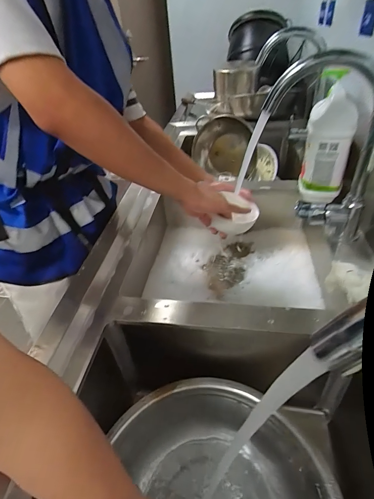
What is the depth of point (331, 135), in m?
0.60
